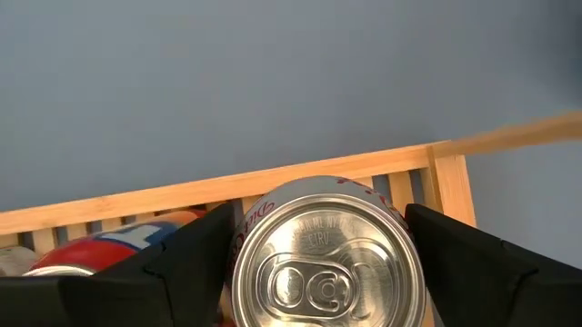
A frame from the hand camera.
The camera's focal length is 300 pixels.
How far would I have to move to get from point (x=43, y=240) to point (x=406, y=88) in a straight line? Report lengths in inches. 11.8 inches
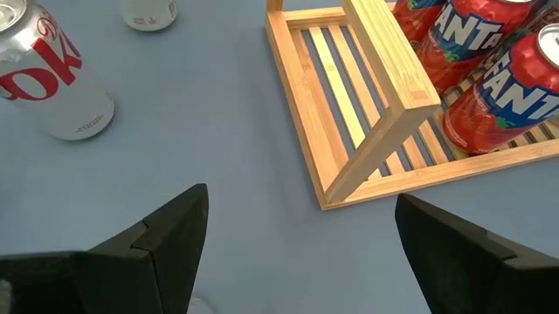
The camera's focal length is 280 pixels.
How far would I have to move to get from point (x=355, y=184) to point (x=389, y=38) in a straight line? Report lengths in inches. 4.2 inches
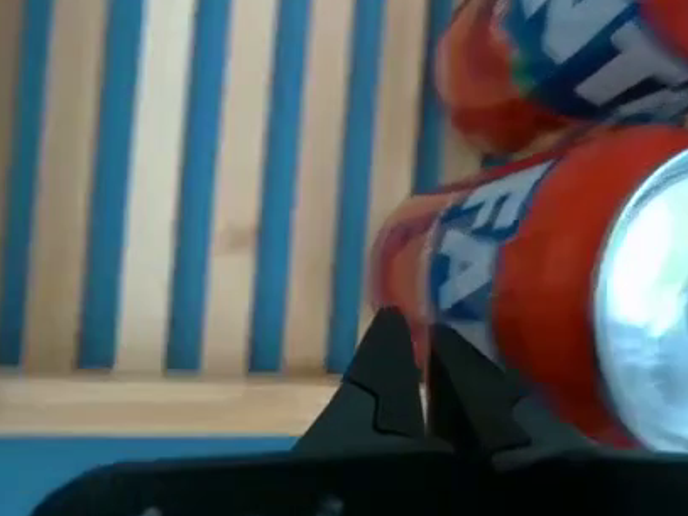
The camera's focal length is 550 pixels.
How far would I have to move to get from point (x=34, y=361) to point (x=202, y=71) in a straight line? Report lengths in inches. 4.0 inches
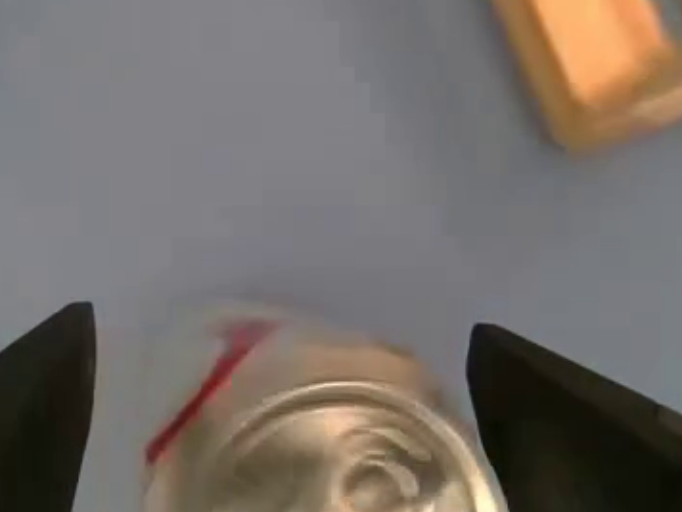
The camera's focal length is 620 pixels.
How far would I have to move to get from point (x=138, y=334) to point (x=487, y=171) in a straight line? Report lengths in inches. 5.0 inches
